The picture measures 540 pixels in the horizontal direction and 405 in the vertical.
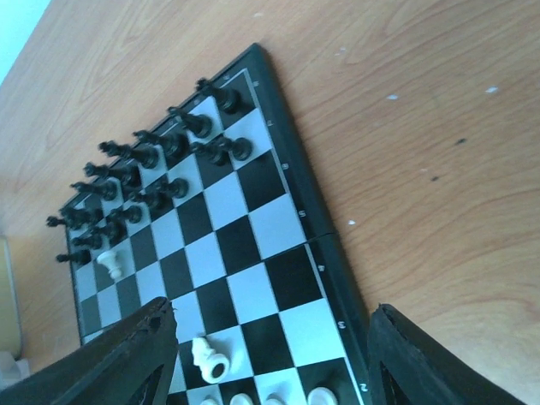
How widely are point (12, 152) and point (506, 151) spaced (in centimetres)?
60.8

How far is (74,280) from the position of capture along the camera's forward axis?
0.335 meters

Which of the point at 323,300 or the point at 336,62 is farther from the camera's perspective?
the point at 336,62

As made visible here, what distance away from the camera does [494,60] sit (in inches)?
6.43

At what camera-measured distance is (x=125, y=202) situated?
0.973 ft

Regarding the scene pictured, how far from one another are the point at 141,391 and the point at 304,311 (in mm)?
125

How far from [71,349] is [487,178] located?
1.298 feet

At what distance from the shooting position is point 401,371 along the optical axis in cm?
7.2

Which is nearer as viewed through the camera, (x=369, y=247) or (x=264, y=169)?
(x=369, y=247)

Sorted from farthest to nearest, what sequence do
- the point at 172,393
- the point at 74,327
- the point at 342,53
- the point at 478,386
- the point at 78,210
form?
the point at 74,327
the point at 78,210
the point at 172,393
the point at 342,53
the point at 478,386

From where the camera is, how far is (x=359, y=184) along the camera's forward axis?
197 millimetres

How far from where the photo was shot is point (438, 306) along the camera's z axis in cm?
16.8

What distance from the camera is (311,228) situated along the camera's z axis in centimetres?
19.3

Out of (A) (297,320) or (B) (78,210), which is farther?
(B) (78,210)

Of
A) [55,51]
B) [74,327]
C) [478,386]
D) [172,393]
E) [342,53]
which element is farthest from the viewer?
[55,51]

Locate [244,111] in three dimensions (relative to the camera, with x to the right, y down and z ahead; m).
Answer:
(-0.018, -0.062, 0.229)

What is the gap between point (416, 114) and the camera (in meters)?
0.182

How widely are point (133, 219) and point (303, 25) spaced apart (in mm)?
199

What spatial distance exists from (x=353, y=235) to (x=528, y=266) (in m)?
0.083

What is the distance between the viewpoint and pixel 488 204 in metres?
0.160

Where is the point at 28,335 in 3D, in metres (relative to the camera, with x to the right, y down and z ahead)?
(-0.303, 0.167, 0.417)

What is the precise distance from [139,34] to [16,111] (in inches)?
12.02

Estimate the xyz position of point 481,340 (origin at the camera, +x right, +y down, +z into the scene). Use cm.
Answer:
(10.0, 6.5, 15.7)
